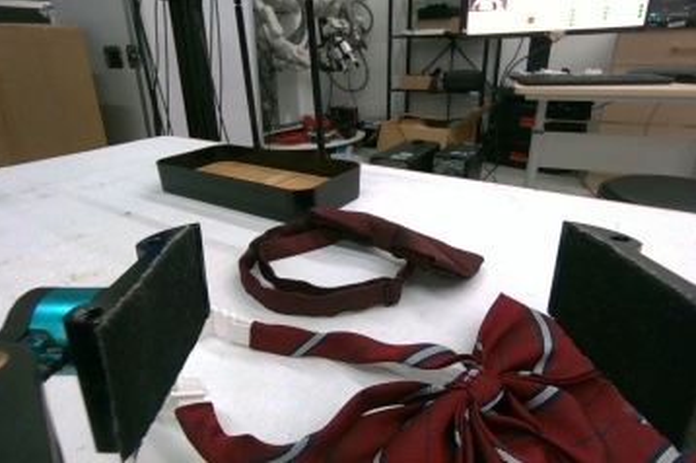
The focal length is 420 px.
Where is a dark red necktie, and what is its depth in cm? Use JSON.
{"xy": [296, 298], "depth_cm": 22.5}
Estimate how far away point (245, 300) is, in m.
0.243
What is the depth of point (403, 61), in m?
3.114
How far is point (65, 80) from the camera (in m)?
1.744
